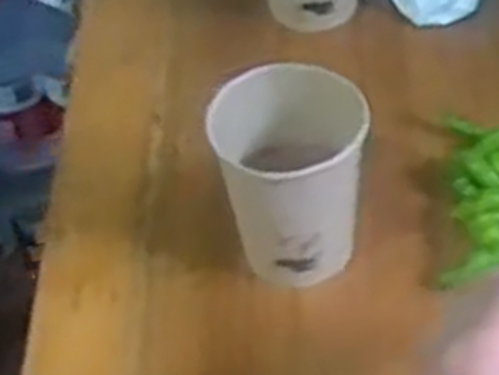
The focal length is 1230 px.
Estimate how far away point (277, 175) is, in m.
0.546
